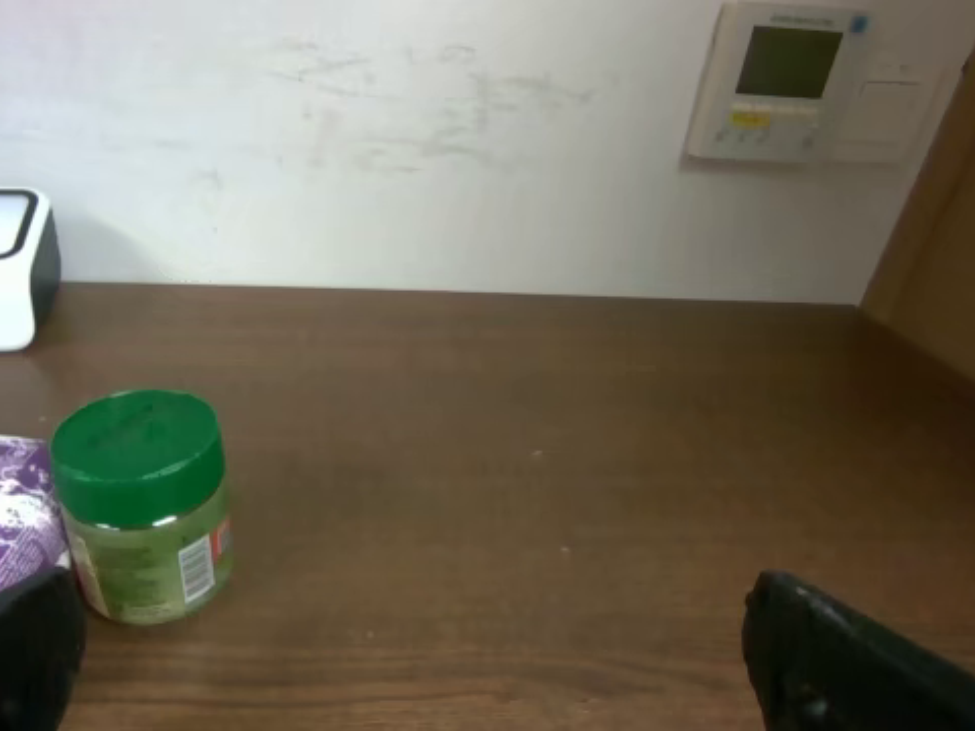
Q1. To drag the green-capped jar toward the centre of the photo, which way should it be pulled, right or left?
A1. right

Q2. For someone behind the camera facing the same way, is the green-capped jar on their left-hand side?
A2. yes

